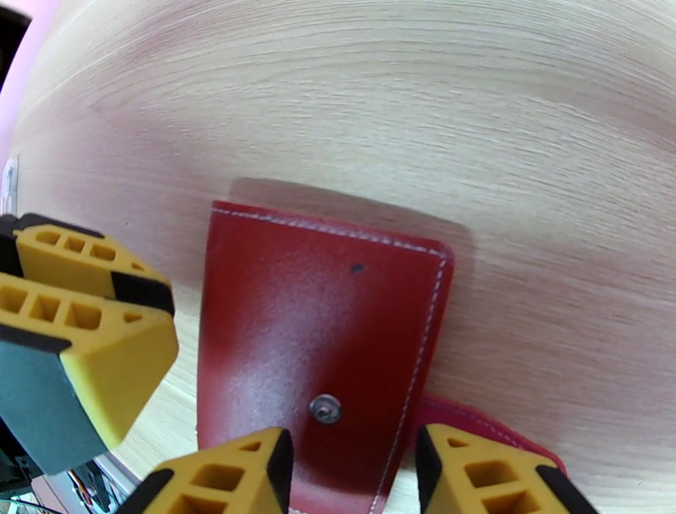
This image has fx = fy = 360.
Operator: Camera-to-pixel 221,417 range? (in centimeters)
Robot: 10.9 centimetres
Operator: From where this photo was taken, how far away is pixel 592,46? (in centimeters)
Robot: 7.0 centimetres
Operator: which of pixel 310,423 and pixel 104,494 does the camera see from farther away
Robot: pixel 104,494
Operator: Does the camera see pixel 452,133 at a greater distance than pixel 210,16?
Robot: no
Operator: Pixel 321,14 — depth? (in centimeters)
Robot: 10.2 centimetres
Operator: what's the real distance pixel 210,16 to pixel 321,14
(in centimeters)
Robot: 6.2 centimetres
